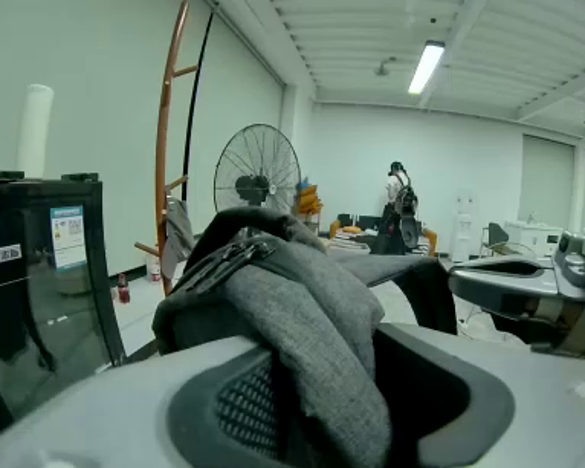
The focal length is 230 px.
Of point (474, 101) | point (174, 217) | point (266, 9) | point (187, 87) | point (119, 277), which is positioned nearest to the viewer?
point (174, 217)

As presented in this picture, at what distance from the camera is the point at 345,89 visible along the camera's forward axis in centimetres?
359.6

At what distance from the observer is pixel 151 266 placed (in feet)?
4.846

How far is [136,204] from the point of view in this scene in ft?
4.469

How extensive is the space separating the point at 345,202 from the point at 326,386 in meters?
4.146

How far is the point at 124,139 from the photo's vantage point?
3.863 feet

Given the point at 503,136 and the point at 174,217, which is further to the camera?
the point at 503,136

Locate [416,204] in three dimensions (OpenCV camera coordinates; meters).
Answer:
(1.793, -0.425, 3.019)

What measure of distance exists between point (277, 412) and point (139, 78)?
1.737m

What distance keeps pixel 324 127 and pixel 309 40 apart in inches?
67.89

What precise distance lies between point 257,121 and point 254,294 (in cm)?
293.9

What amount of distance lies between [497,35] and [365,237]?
3166 millimetres

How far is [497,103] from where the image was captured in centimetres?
262.6

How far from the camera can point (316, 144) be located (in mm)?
4020

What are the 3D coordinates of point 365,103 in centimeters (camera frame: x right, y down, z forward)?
(125.0, -233.5, 357.1)

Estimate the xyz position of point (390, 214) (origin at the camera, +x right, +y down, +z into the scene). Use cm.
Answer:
(142.4, -27.3, 315.2)

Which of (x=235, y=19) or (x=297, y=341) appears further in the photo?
(x=235, y=19)

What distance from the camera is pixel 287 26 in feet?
6.867

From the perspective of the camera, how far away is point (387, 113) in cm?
357.4

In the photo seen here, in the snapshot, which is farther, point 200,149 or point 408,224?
point 408,224

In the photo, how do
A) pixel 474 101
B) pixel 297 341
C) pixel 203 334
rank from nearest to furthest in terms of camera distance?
pixel 297 341
pixel 203 334
pixel 474 101

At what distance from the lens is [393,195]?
3.064 metres

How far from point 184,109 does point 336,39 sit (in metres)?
2.050
